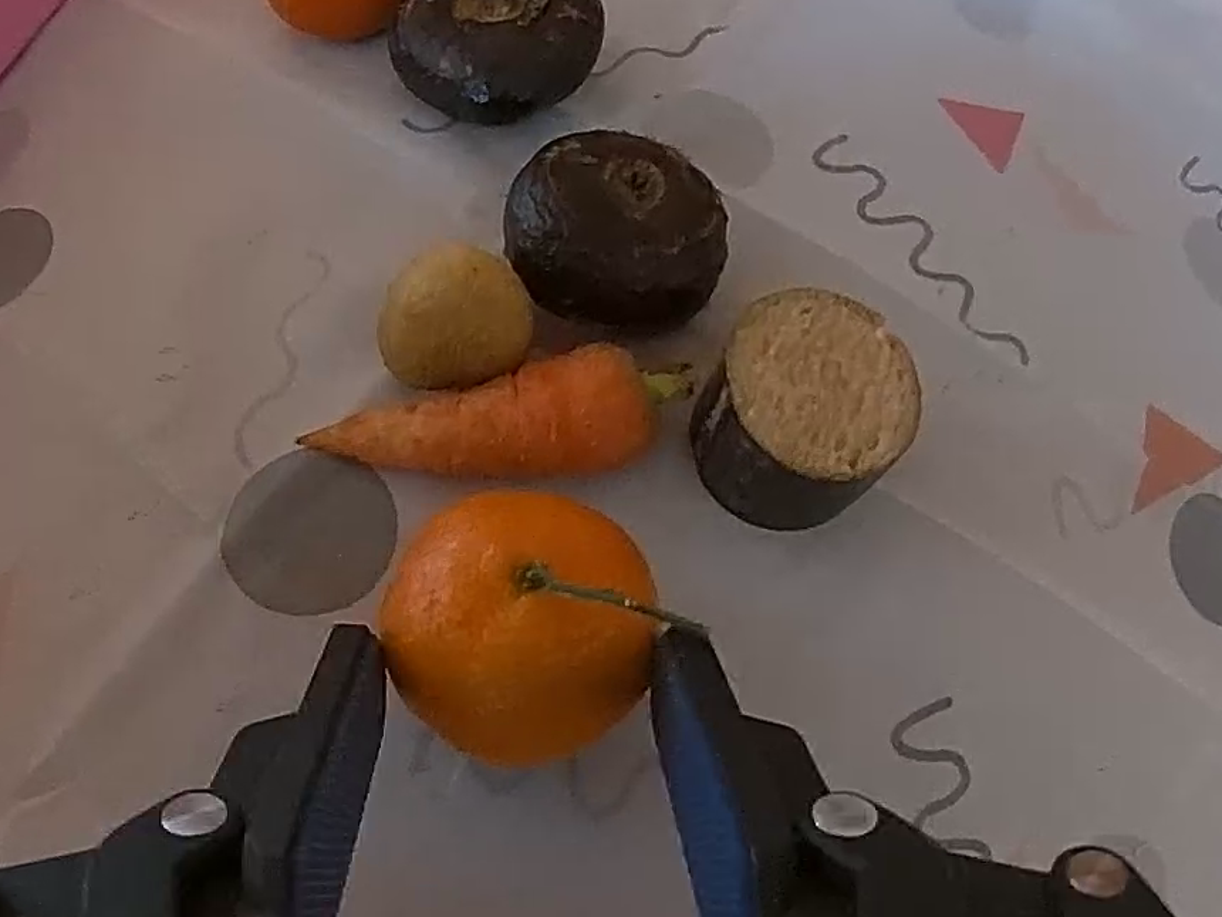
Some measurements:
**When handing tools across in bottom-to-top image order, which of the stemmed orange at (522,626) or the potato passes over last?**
The potato

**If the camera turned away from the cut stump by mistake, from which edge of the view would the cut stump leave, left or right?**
Right

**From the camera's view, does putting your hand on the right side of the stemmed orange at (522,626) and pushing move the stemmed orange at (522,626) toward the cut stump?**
No

